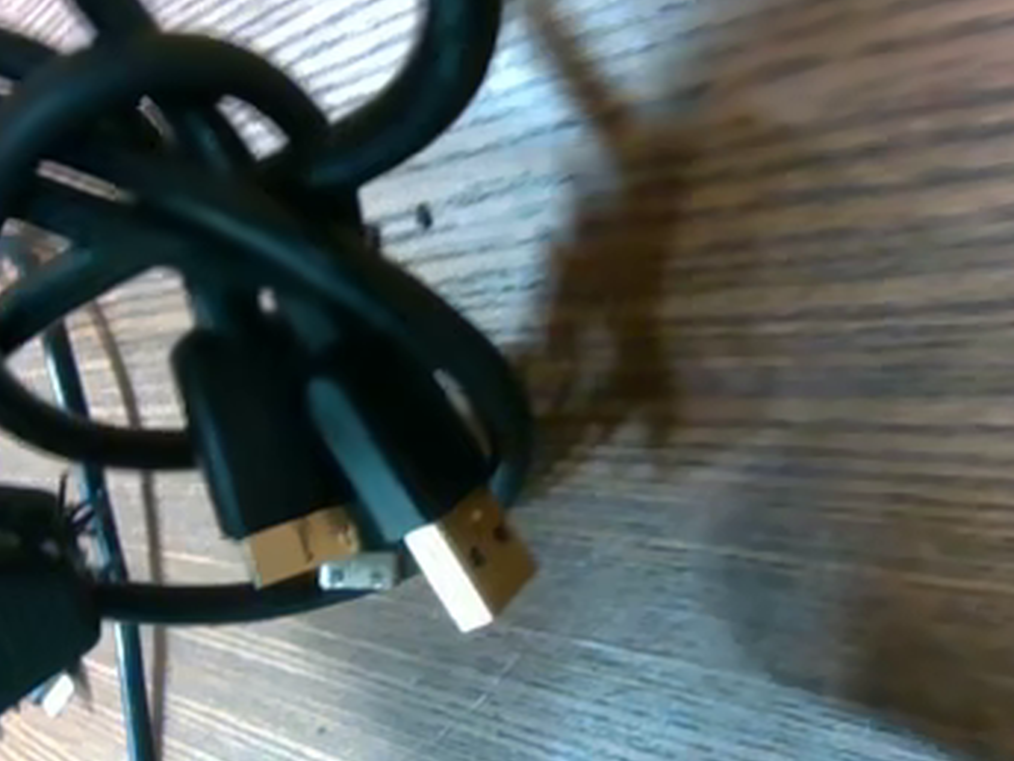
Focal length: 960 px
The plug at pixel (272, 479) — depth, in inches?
Maybe 3.7 inches.
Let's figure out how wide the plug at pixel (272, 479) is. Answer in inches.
That'd be about 0.4 inches.
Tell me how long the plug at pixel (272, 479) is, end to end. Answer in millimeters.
Roughly 25 millimeters.
